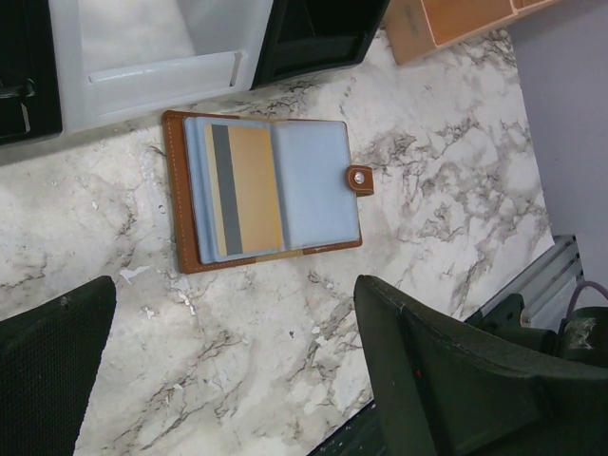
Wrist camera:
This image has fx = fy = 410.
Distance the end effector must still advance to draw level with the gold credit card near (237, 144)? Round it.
14 cm
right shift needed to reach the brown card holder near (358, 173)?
yep
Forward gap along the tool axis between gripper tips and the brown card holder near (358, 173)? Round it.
16 cm
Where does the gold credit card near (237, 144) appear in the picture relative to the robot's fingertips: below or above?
above
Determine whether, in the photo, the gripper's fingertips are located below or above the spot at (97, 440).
above
